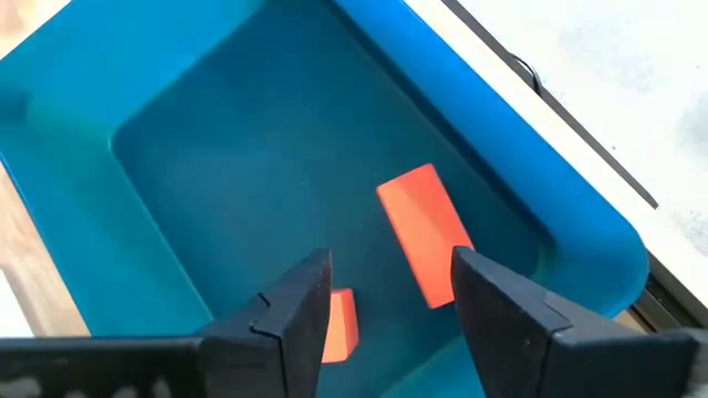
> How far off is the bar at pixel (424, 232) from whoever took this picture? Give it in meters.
Roughly 0.164 m
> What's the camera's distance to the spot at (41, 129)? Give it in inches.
Roughly 7.6 in
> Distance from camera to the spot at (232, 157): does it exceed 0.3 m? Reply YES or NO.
NO
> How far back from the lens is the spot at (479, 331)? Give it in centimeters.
Roughly 8.5 cm
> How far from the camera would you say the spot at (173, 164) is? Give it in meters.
Roughly 0.225 m
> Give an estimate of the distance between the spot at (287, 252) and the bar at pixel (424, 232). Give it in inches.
Roughly 3.3 in
